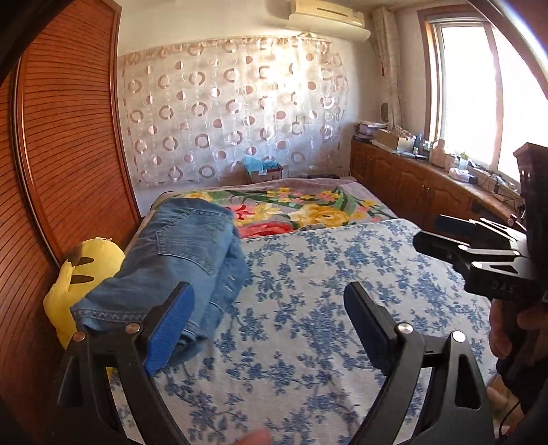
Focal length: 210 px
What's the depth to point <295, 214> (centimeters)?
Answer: 109.2 cm
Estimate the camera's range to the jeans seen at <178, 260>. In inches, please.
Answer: 8.5 in
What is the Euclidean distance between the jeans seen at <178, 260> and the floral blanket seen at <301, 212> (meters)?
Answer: 0.944 m
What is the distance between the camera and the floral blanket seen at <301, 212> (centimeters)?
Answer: 110.9 cm
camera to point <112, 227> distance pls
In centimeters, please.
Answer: 80.6 cm
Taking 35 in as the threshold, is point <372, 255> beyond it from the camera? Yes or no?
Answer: no
